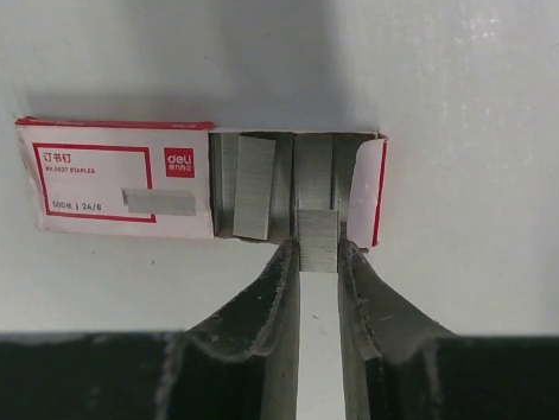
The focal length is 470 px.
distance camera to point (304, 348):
18.8 cm
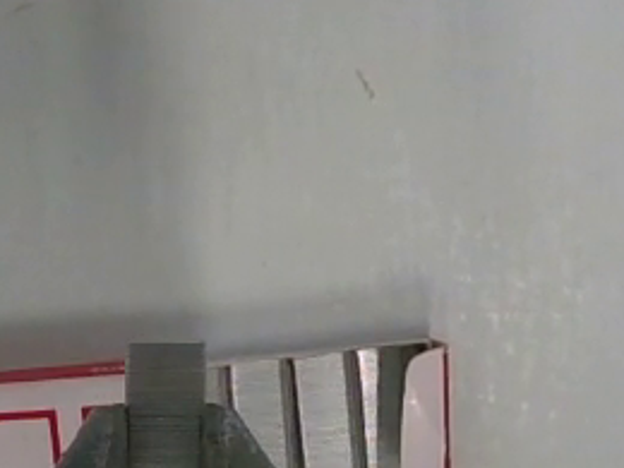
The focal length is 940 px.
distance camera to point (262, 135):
19.6 cm
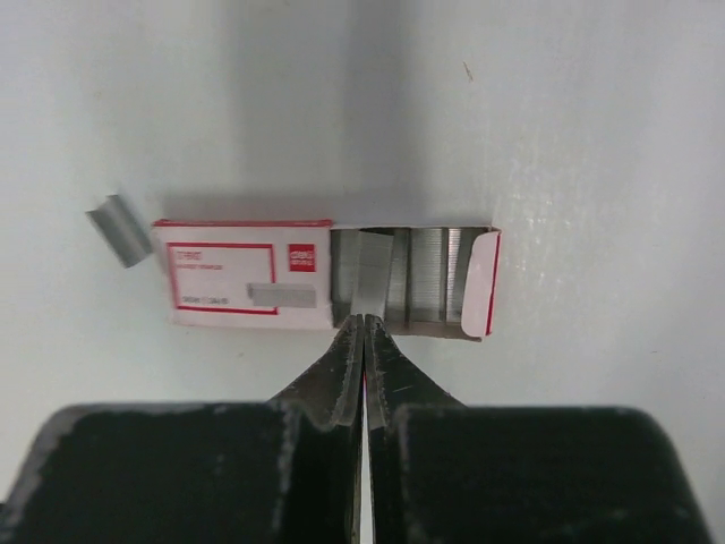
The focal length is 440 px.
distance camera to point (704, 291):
15.3 cm
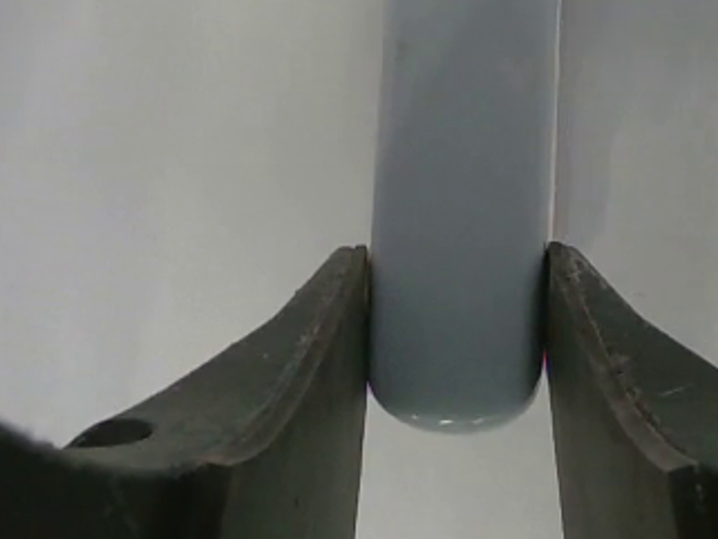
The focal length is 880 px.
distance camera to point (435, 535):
22.2 cm
